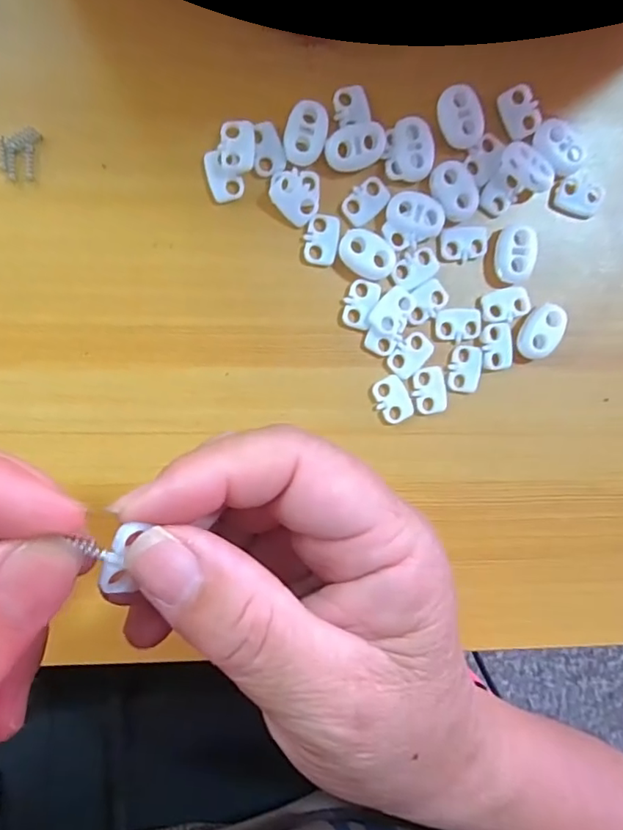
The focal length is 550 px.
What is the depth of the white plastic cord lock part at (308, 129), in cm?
20.2
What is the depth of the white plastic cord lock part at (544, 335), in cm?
21.6
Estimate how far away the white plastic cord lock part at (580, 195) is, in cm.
21.4
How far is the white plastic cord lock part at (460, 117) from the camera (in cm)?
20.5
